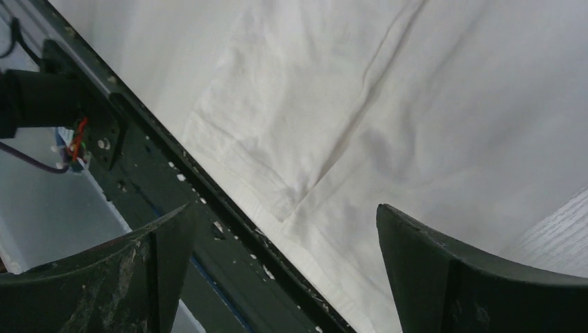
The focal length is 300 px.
Q: I want to know how far the surface at 48,258 is from the camera. (Unit: mm) Roughly is fine.
A: about 511 mm
Q: How far into the scene is the black rail at 173,180, counting from the camera (mm)? Roughly is fine.
A: about 299 mm
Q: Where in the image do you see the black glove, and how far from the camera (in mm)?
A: not in this picture
